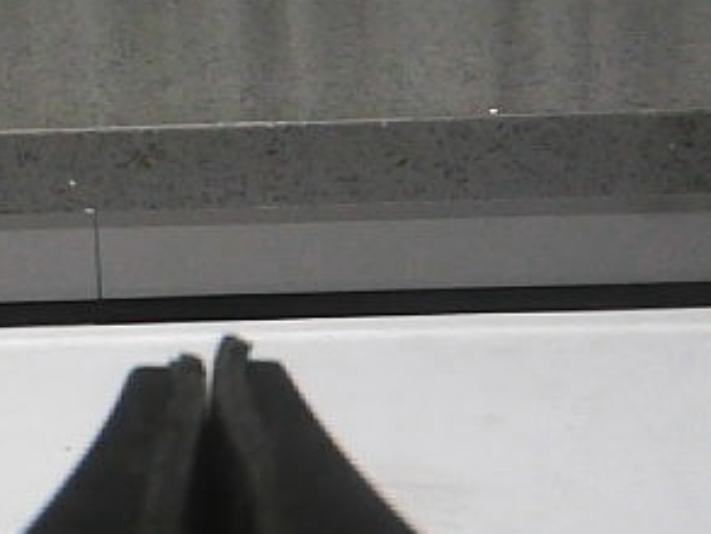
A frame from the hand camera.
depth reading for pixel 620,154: 0.522 m
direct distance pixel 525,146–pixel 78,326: 0.218 m
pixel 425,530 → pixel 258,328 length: 0.150 m
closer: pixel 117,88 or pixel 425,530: Pixel 425,530
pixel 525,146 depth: 0.516 m
